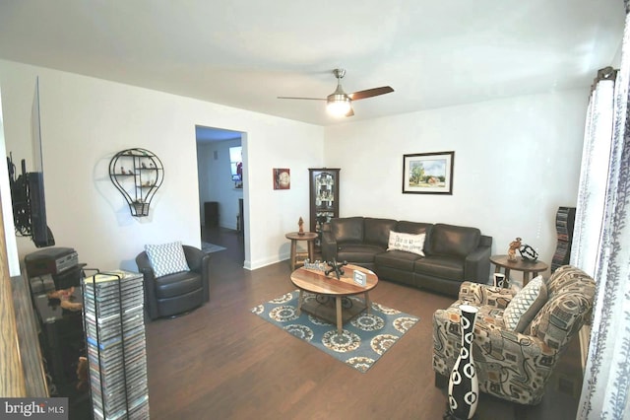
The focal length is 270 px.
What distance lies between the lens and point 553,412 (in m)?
1.89

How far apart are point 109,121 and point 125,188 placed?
79 centimetres

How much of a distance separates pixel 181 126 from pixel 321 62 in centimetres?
226

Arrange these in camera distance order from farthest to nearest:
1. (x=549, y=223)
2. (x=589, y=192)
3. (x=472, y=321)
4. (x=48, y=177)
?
(x=549, y=223) → (x=48, y=177) → (x=589, y=192) → (x=472, y=321)

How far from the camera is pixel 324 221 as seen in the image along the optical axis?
19.1ft

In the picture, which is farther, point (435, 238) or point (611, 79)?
point (435, 238)

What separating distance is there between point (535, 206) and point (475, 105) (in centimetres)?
166

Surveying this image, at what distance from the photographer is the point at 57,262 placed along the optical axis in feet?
8.37

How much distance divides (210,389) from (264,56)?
283 centimetres

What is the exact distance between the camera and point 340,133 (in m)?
5.73

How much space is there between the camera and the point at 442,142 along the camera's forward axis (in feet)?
14.6

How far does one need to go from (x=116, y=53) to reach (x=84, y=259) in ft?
7.29

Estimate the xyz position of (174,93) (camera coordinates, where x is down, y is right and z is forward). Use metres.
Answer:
(-1.55, -1.86, 3.62)

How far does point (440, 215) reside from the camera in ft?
14.9

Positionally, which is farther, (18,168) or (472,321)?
(18,168)

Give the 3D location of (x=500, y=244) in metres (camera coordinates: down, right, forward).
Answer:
(0.50, 2.74, 4.03)

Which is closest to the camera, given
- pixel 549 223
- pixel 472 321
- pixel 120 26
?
pixel 472 321

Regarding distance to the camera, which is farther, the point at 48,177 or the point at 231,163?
the point at 231,163

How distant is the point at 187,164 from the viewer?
391cm

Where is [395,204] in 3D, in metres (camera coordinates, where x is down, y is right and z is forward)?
(-0.10, 1.48, 5.04)

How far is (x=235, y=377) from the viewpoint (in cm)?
222

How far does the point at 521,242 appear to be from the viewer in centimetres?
376

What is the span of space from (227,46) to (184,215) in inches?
96.6
